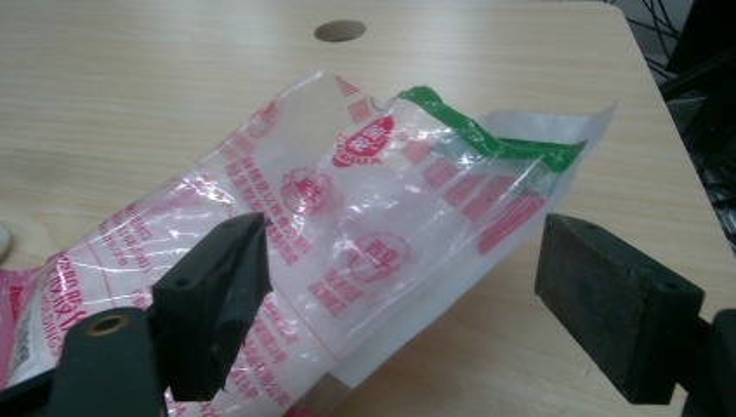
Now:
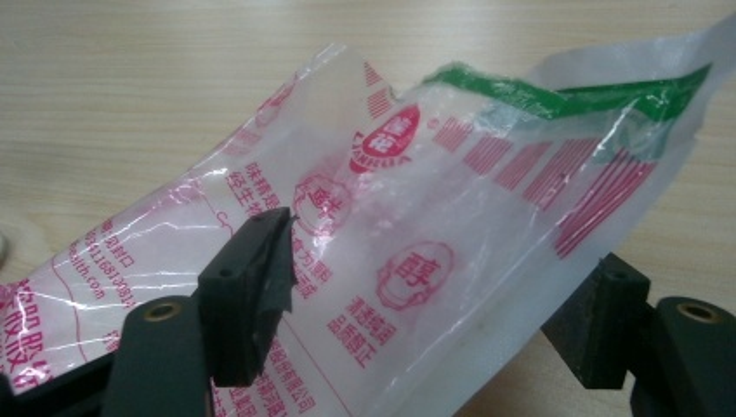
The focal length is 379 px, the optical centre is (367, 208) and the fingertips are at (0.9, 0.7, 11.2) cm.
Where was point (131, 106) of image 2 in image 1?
[131, 123]
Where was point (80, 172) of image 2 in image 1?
[82, 179]
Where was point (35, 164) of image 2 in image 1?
[38, 170]
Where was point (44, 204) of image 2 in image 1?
[48, 205]
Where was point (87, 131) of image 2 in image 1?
[89, 142]
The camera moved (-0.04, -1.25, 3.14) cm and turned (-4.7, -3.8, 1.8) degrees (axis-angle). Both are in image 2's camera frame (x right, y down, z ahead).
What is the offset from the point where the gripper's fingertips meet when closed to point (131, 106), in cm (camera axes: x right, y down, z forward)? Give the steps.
In image 1: (131, 123)
Lens distortion: small
Without the rotation = (131, 123) rotated by (4.7, 3.8, -1.8) degrees = (157, 101)
Shift in x = 157 - 131 = 26 px
Pixels from centre = 157 - 367 = -210 px
Depth = (focal length * move right - pixels from centre * move ahead) / shift = (379 * (-0.04) - (-210) * 3.14) / 26 = (-15.16 - (-659.4)) / 26 = 644.24 / 26 = 24.8 cm
Right of the camera ~ -15.6 cm
Down from the camera ~ -6.7 cm
From the fingertips = (right, down, depth) - fingertips = (-15.6, -6.7, 24.8) - (0.9, 0.7, 11.2) = (-16.5, -7.4, 13.6) cm
Between the fingers? no
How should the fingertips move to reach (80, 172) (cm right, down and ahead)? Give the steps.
In image 1: (82, 179)
Lens distortion: small
Without the rotation = (82, 179) rotated by (4.7, 3.8, -1.8) degrees = (116, 158)
Shift in x = 116 - 80 = 36 px
Pixels from centre = 116 - 367 = -251 px
Depth = (focal length * move right - pixels from centre * move ahead) / shift = (379 * (-0.04) - (-251) * 3.14) / 36 = (-15.16 - (-788.14)) / 36 = 772.98 / 36 = 21.5 cm
Right of the camera ~ -16.5 cm
Down from the camera ~ -2.0 cm
From the fingertips = (right, down, depth) - fingertips = (-16.5, -2.0, 21.5) - (0.9, 0.7, 11.2) = (-17.4, -2.7, 10.3) cm
Between the fingers? no
